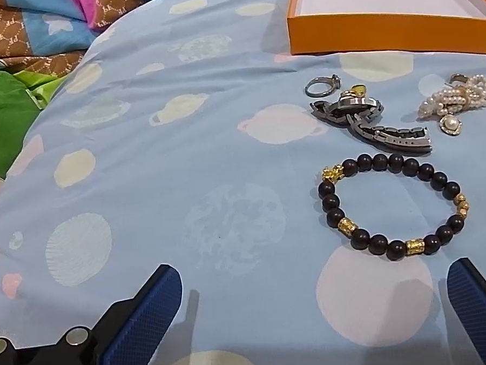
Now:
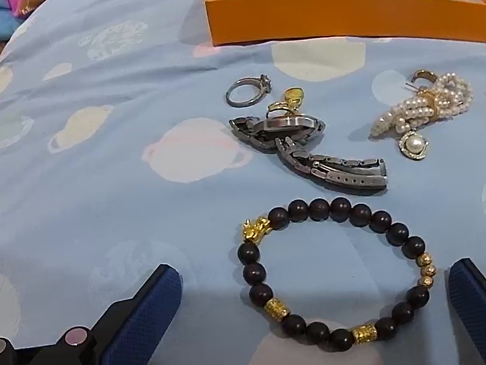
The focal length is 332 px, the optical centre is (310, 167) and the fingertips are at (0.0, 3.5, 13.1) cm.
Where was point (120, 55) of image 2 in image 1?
[209, 59]
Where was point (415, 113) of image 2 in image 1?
[451, 100]
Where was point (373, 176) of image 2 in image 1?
[420, 139]
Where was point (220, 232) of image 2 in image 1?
[303, 178]
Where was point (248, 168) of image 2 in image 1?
[324, 136]
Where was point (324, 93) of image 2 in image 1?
[382, 89]
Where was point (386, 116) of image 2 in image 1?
[429, 101]
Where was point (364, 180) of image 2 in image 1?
[414, 142]
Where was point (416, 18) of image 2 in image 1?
[454, 35]
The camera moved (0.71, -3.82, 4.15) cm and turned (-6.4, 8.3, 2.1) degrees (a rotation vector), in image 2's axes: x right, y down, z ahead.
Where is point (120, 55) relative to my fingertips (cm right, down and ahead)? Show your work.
Match in image 1: (209, 59)
Lens distortion: too large to triangulate
Depth ≈ 19.4 cm
Right of the camera ≈ -13.3 cm
Down from the camera ≈ -7.7 cm
From the fingertips = (right, down, depth) - fingertips = (-13.3, -7.7, 19.4) - (0.0, 3.5, 13.1) = (-13.3, -11.2, 6.3) cm
Between the fingers? no
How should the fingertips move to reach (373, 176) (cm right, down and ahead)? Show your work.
Match in image 1: (420, 139)
Lens distortion: small
With the camera's turn undone = (420, 139) rotated by (6.4, -8.3, -2.1) degrees = (368, 100)
Shift in y = 100 - 176 = -76 px
Pixels from centre = 100 - 167 = -67 px
Depth = (focal length × move down - pixels from centre × move ahead) / shift = (332 × (-3.82) - (-67) × 4.15) / (-76) = (-1268.24 - (-278.05)) / (-76) = -990.19 / (-76) = 13.0 cm
Right of the camera = (x - centre x) × depth / focal length = (373 - 310) × 13.0 / 332 = 2.5 cm
Down from the camera = (y - centre y) × depth / focal length = (176 - 167) × 13.0 / 332 = 0.4 cm
From the fingertips = (right, down, depth) - fingertips = (2.5, 0.4, 13.0) - (0.0, 3.5, 13.1) = (2.5, -3.1, -0.1) cm
Between the fingers? no
